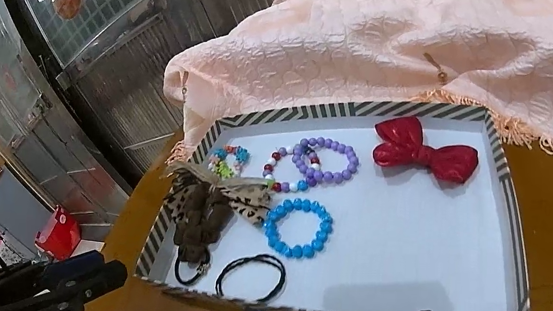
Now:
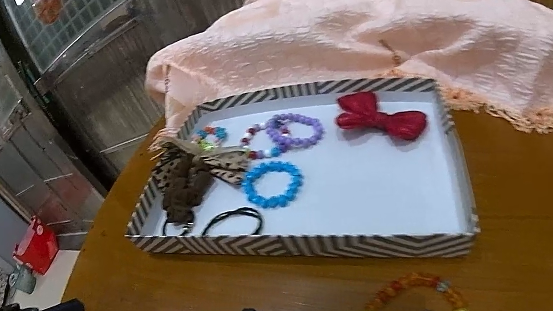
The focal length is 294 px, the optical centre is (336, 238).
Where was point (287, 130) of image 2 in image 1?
[317, 158]
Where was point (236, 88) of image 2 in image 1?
[263, 100]
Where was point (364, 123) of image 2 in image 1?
[406, 159]
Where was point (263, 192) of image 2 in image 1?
[287, 238]
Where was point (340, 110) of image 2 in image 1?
[379, 140]
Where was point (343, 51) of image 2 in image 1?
[383, 65]
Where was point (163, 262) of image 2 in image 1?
[176, 303]
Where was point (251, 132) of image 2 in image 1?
[275, 157]
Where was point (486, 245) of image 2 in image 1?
out of view
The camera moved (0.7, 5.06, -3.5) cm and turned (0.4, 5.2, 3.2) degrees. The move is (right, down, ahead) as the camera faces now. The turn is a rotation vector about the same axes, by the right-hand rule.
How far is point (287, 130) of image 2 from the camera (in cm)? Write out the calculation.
Match in image 1: (317, 158)
Lens distortion: too large to triangulate
Estimated depth ≈ 33.0 cm
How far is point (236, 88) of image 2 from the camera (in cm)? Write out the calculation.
Match in image 1: (263, 100)
Lens distortion: too large to triangulate
Estimated depth ≈ 41.9 cm
